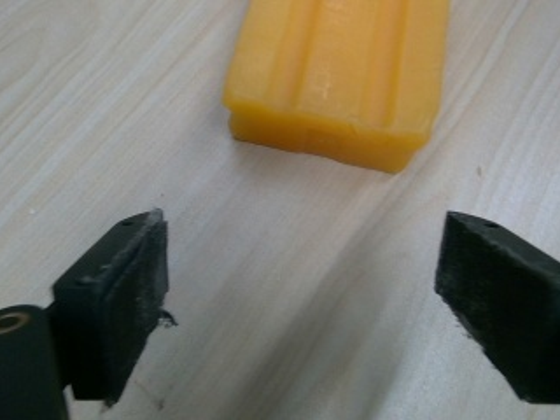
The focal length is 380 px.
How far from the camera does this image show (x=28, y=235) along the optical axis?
0.140 meters

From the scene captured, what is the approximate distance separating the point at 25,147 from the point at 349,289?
0.458 feet

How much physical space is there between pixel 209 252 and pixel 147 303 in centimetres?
5.8

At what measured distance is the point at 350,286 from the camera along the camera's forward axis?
13.8 centimetres

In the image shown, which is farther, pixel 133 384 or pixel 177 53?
pixel 177 53

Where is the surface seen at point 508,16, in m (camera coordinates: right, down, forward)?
(0.104, -0.088, 0.175)

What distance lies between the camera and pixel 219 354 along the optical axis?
5.13 inches

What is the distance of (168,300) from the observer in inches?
5.31

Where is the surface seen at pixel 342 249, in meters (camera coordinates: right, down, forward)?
(0.023, 0.015, 0.142)

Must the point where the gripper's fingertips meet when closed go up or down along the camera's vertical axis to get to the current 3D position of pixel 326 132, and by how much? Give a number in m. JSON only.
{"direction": "up", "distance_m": 0.034}

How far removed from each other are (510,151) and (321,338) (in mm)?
107

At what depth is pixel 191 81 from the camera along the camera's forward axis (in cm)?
16.1

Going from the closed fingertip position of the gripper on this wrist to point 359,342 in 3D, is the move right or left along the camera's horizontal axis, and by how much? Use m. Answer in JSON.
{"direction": "right", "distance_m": 0.021}

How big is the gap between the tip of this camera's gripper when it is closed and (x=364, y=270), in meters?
0.039

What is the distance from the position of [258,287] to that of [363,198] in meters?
0.053

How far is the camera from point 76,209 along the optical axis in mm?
143

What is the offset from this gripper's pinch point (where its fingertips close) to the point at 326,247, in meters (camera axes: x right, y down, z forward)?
(0.011, 0.006, 0.028)

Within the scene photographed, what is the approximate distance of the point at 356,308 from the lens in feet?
0.445

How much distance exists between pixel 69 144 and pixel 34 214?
0.101 feet

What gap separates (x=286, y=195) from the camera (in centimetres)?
14.7

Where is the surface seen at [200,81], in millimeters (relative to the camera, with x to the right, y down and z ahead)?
(-34, -55, 161)

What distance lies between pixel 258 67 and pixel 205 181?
4.7cm

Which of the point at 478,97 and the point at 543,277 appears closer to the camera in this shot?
the point at 543,277

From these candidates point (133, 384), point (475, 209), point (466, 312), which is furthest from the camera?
point (475, 209)

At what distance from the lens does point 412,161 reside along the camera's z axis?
0.153 m

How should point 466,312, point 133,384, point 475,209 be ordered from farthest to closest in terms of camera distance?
point 475,209, point 133,384, point 466,312

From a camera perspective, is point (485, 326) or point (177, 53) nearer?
point (485, 326)
